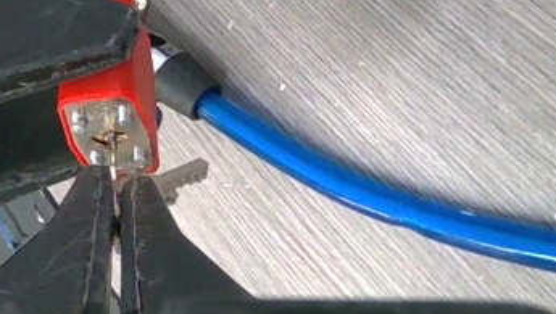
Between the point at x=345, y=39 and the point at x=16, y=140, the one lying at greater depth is the point at x=345, y=39.
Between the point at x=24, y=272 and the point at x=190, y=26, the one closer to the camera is the point at x=24, y=272.
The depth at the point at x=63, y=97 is 14.3 centimeters.
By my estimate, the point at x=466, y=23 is 23.3 centimeters from the camera.
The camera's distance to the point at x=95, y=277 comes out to 8.5 centimeters.
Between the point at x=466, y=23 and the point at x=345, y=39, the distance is 4.3 centimeters.
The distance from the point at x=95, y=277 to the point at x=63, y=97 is 6.8 centimeters.
